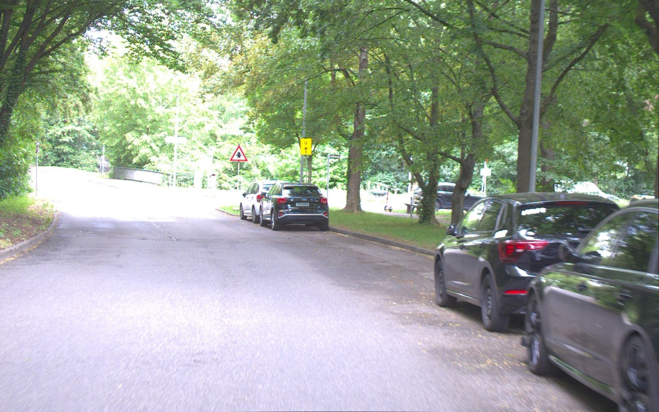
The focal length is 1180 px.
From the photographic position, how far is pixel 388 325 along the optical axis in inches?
508

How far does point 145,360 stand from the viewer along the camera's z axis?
10225 millimetres

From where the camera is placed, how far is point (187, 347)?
431 inches

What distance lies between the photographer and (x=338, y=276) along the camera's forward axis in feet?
64.3

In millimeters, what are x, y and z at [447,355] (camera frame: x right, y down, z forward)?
(1086, 1382, 10682)

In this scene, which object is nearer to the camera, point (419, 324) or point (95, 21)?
point (419, 324)

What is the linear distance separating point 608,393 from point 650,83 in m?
26.3

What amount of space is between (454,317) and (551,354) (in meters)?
4.70

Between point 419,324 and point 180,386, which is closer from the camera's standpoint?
point 180,386

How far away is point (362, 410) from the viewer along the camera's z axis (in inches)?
315

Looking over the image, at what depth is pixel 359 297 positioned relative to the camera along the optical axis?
632 inches

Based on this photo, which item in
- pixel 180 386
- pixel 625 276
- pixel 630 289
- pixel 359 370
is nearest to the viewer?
pixel 630 289

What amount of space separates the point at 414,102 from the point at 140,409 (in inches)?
1206

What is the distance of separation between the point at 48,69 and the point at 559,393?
27.8 m

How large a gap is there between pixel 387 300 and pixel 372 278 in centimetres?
327

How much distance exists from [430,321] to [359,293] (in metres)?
3.31

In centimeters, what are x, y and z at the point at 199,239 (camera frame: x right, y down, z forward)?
(-344, 99, 3164)

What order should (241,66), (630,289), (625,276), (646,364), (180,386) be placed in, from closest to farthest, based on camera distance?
(646,364) < (630,289) < (625,276) < (180,386) < (241,66)

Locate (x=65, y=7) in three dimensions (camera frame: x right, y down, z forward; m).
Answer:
(-7.24, -5.34, 32.49)

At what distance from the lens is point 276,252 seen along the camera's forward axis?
2565cm

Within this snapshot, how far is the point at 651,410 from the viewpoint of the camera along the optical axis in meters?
6.59

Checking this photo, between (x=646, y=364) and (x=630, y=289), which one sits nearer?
(x=646, y=364)

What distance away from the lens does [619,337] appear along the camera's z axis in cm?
718
